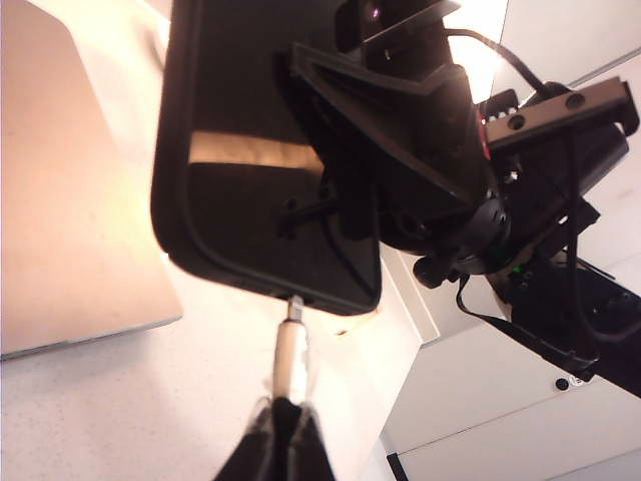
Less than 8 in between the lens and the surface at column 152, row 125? no
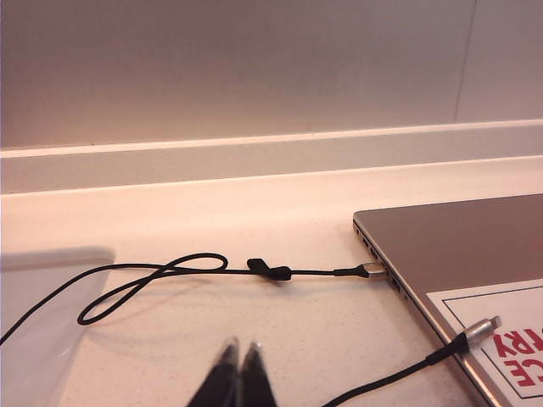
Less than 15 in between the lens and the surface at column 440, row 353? yes
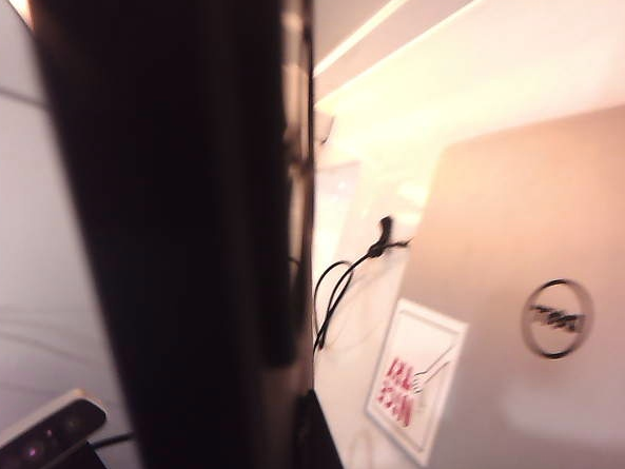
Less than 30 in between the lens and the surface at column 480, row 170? yes
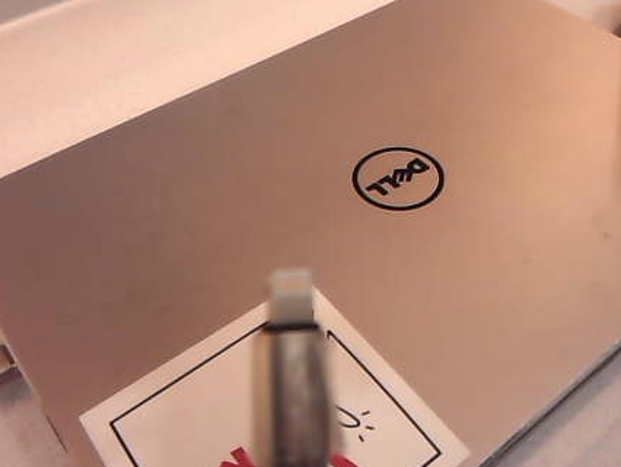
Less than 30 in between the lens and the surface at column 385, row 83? yes
